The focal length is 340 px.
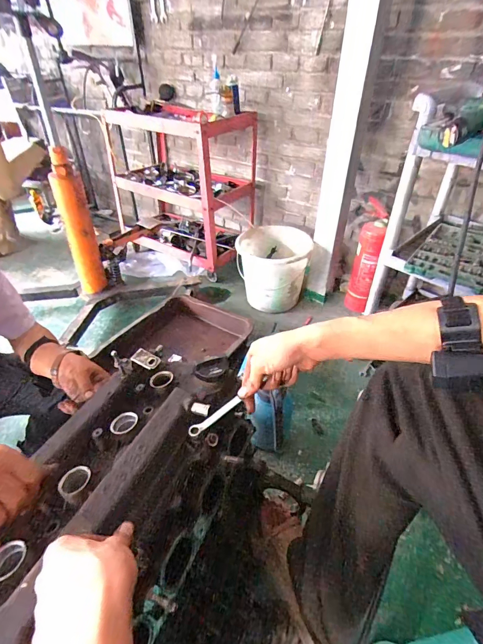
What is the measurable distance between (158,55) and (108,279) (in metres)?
1.146

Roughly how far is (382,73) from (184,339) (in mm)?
1377

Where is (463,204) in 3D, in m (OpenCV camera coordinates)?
(0.907, -0.481, 1.405)

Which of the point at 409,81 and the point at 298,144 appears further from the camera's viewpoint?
the point at 298,144

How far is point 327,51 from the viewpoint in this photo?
4.747 ft

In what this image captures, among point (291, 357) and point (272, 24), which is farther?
point (272, 24)

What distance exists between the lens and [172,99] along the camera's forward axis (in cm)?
187.4

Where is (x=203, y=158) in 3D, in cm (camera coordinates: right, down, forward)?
(-15.5, -67.1, 141.9)

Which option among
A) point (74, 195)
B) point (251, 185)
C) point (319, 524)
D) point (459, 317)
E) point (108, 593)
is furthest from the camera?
point (251, 185)

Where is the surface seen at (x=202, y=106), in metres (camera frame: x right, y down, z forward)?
(-0.204, -1.135, 1.819)

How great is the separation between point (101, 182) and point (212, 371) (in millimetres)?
2535

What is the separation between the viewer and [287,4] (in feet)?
4.652

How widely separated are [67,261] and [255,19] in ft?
4.928

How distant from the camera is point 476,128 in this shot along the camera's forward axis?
2.479 feet

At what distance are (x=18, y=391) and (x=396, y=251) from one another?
1168 mm

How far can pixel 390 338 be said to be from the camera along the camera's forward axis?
0.389 metres

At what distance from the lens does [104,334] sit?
149.8 cm

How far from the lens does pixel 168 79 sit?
1787mm

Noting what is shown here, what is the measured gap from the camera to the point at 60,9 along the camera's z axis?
176.3 cm

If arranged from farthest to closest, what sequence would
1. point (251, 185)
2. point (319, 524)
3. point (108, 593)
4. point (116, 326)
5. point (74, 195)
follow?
point (251, 185), point (116, 326), point (74, 195), point (319, 524), point (108, 593)

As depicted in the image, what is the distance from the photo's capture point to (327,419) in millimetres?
1173

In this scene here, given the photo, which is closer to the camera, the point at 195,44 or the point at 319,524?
the point at 319,524

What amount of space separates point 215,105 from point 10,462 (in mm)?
1611
